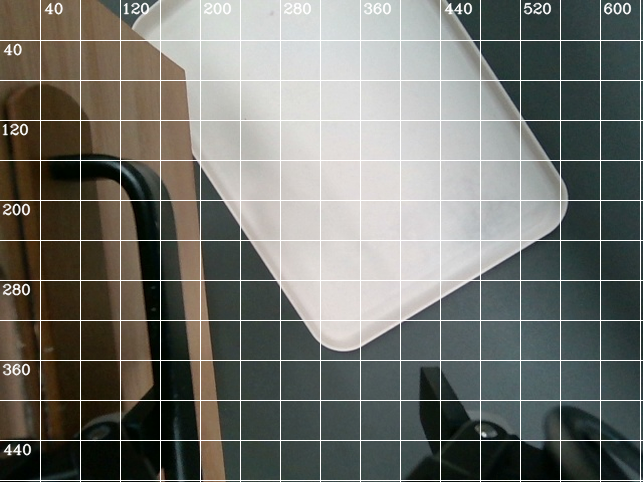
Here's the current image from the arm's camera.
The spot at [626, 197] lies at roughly 34.1 cm from the camera.
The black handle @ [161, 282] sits 11.6 cm from the camera.
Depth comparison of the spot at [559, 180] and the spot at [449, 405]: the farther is the spot at [559, 180].
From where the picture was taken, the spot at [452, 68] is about 34.6 cm away.
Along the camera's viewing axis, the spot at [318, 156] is 36.8 cm out.
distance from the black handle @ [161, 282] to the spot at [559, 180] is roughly 34.4 cm
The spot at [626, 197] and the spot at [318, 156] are 27.8 cm apart.
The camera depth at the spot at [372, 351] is 38.2 cm.
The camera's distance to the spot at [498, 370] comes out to 37.0 cm.
